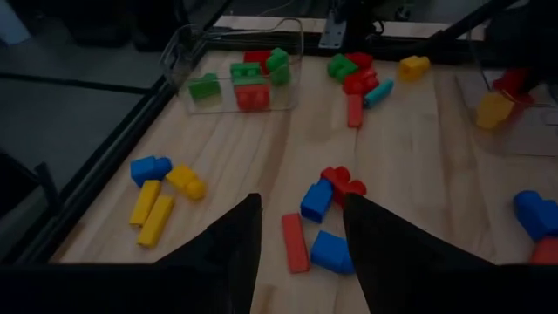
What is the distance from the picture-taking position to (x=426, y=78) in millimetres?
571

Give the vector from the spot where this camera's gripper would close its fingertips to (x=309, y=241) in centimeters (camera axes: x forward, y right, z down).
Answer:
(26.5, 2.8, 8.9)

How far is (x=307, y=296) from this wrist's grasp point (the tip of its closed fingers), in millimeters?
265

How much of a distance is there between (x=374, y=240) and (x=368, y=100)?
1.552 ft

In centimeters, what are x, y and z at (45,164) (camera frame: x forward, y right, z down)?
(167.7, -141.4, 2.9)

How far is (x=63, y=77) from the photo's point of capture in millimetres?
2326

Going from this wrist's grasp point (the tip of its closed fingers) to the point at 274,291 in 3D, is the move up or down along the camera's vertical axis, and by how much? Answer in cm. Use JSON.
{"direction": "down", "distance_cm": 14.0}

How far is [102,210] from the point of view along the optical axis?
0.432m

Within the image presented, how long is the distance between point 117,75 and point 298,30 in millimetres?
2089

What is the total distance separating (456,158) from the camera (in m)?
0.441

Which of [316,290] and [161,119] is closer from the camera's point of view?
[316,290]

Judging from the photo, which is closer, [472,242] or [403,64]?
[472,242]

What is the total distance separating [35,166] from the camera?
1.689 metres

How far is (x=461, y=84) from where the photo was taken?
1.808ft

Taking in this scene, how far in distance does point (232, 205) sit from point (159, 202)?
0.107 meters

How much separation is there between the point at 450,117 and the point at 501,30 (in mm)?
146

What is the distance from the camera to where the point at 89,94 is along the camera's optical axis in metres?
2.129

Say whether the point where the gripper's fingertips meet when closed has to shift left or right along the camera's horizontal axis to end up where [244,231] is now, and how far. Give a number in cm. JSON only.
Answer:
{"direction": "left", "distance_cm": 2.0}

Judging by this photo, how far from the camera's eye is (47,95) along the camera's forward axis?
85.29 inches

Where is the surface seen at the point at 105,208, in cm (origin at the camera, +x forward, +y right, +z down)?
(43.3, -27.1, 7.6)

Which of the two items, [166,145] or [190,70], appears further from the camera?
[190,70]

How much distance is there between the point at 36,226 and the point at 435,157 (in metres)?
1.792

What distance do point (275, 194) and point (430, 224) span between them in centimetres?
21.7

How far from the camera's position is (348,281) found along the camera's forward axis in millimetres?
339

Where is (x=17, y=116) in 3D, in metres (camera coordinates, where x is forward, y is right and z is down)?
(2.023, -1.911, -0.312)

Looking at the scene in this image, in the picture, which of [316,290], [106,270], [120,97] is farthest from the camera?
[120,97]

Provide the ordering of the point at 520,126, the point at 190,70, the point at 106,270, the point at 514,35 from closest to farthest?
1. the point at 106,270
2. the point at 514,35
3. the point at 520,126
4. the point at 190,70
